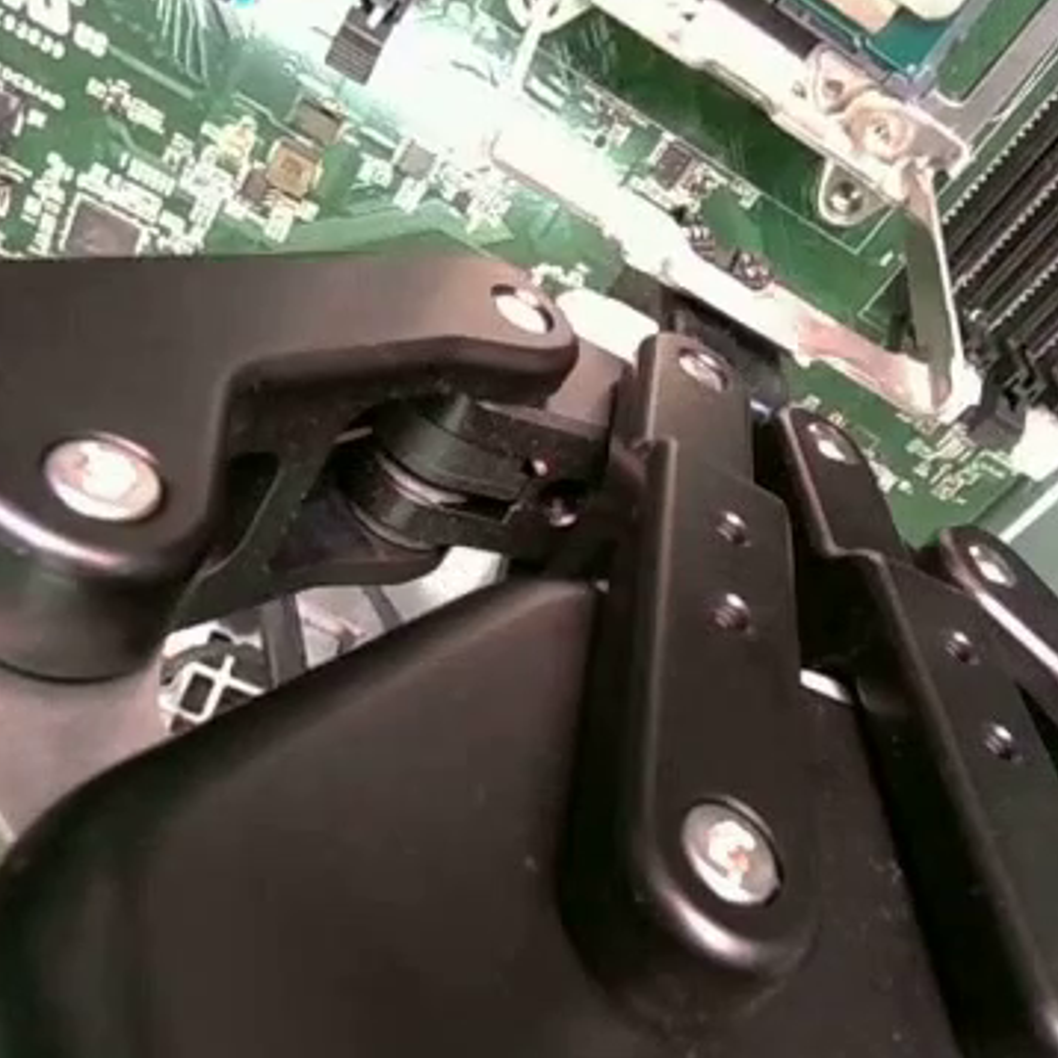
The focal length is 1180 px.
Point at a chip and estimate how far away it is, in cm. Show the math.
Location: (87, 234)
Edge pixels: (72, 225), (140, 245)
Size in pixels = sqrt((140 - 72)^2 + (245 - 225)^2) = 71 px
Real size: about 1.2 cm
Distance = focal length * real size / size in pixels = 1180 * 1.2 / 71 = 19.9 cm
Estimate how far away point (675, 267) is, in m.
0.16
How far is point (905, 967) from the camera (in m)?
0.08
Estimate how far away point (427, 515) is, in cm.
11.7
